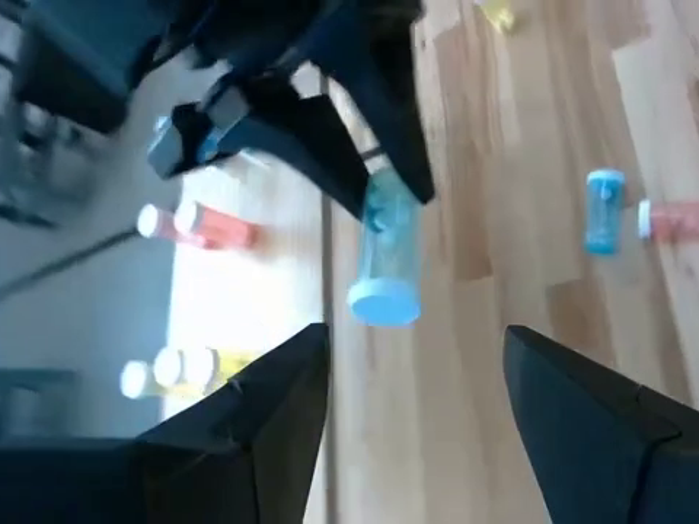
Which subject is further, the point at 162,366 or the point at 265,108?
the point at 162,366

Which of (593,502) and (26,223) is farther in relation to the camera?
(26,223)

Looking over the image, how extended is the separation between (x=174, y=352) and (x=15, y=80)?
126.65 inches

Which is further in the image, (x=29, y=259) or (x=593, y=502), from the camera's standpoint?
(x=29, y=259)

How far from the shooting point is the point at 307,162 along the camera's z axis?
0.208m

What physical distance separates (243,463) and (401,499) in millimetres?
422

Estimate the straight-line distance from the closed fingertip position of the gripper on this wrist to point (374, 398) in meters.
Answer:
0.376

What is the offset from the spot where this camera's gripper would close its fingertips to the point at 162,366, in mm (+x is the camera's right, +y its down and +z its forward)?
(-149, 54, 233)

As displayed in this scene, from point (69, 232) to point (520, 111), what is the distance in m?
3.480

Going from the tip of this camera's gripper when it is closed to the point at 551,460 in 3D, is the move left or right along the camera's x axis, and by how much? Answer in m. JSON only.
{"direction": "right", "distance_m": 0.019}

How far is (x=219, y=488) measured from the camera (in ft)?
0.153

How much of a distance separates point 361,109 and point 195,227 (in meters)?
0.217

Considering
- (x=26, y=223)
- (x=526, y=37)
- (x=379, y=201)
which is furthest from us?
(x=26, y=223)

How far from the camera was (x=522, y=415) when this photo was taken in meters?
0.092

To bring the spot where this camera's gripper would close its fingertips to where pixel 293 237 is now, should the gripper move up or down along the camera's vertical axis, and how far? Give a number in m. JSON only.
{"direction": "up", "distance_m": 0.039}

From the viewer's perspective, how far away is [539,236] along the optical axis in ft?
1.292

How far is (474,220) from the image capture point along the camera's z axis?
0.439 m

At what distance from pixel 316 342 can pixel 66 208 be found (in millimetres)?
3848

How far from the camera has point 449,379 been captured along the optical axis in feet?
1.375

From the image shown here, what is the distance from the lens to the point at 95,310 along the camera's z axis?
2.765 m

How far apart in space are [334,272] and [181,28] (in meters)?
0.201

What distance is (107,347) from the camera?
257.9 cm

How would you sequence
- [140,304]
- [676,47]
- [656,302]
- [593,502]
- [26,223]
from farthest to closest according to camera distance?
[26,223], [140,304], [676,47], [656,302], [593,502]

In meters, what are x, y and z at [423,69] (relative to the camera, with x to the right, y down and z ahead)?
(0.083, -0.216, 0.523)

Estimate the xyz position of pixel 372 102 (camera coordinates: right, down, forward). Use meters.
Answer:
(0.009, -0.063, 0.187)

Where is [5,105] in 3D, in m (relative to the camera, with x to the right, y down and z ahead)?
(-2.184, -0.996, 3.143)

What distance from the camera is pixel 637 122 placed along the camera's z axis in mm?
361
